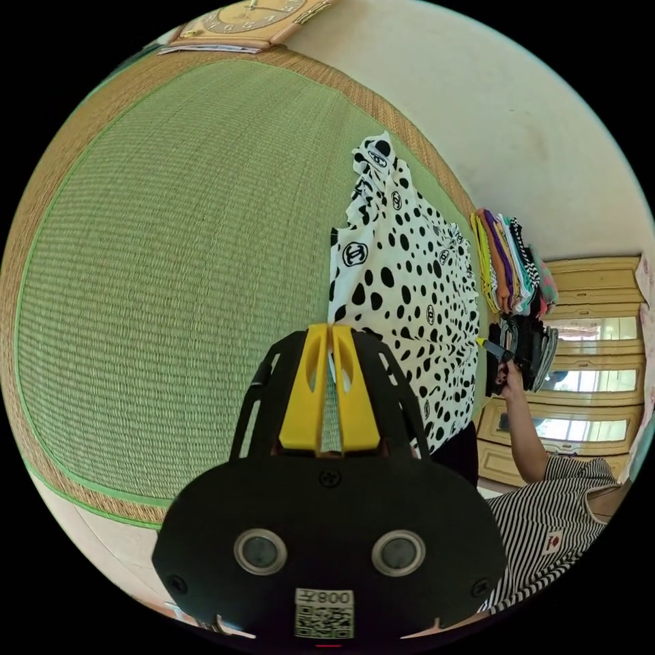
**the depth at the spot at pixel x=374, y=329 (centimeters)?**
24.3

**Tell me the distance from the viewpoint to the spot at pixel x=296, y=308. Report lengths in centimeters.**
18.7

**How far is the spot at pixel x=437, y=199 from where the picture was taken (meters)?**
0.397

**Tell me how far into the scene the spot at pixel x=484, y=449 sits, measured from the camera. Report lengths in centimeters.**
107.8

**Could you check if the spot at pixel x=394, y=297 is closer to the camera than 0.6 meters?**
yes

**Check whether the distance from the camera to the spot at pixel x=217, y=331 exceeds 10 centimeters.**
yes

